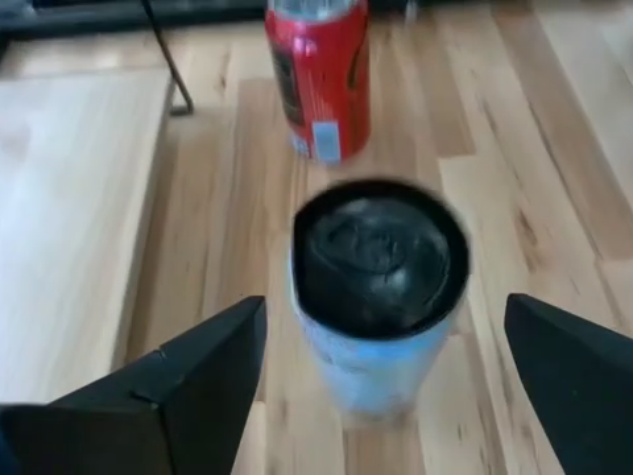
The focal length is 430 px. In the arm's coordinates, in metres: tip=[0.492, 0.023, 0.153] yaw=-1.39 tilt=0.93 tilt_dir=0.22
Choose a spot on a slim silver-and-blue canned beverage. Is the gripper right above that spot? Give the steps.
Slim silver-and-blue canned beverage: pixel (379, 252)
Where the gripper would land: (390, 329)
Offset right in the image ≈ -0.002 m
Offset up in the image ≈ 0.023 m
Image right, in the arm's axes = (cos(yaw), sin(yaw)) = (cos(-1.39), sin(-1.39)) = (0.180, -0.984)
Image up, in the arm's axes = (-sin(yaw), cos(yaw)) = (0.984, 0.180)
Move = offset right × image right + offset up × image up = -0.002 × (0.180, -0.984) + 0.023 × (0.984, 0.180) = (0.022, 0.006) m
Goal = tip + move = (0.492, 0.023) + (0.022, 0.006) = (0.514, 0.029) m
Length of the move = √(0.022² + 0.006²) = 0.023 m
Lined up (within 0.02 m)? 0.023 ≥ 0.02, so no
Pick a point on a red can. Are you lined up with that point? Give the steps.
Red can: pixel (317, 28)
Where the gripper would land: (390, 329)
Offset right in the image ≈ -0.031 m
Offset up in the image ≈ 0.192 m
Image right, in the arm's axes = (cos(yaw), sin(yaw)) = (cos(-1.39), sin(-1.39)) = (0.180, -0.984)
Image up, in the arm's axes = (-sin(yaw), cos(yaw)) = (0.984, 0.180)
Move = offset right × image right + offset up × image up = -0.031 × (0.180, -0.984) + 0.192 × (0.984, 0.180) = (0.183, 0.065) m
Goal = tip + move = (0.492, 0.023) + (0.183, 0.065) = (0.675, 0.088) m
Length of the move = √(0.183² + 0.065²) = 0.194 m
Lined up (within 0.02 m)? 0.194 ≥ 0.02, so no
